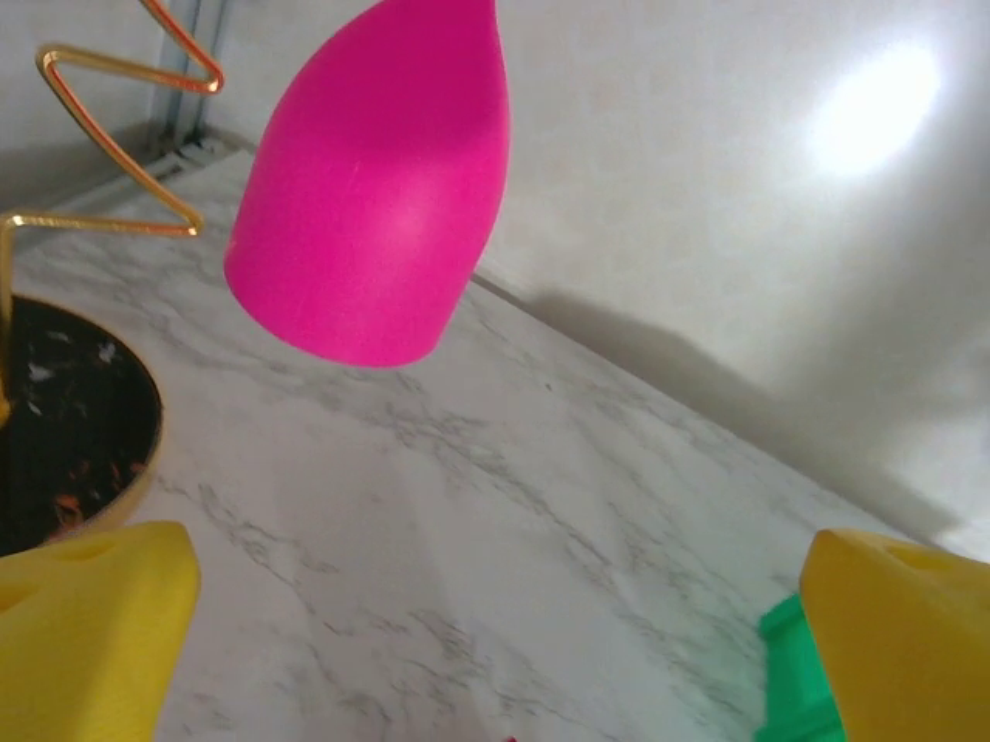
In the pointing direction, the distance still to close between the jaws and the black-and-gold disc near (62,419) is 0.145 m.
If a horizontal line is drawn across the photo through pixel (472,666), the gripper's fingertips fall above it.
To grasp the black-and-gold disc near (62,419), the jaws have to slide left.
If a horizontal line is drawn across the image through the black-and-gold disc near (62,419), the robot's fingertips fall below it.
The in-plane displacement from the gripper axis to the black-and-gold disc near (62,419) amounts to 0.191 m to the left and 0.076 m down.
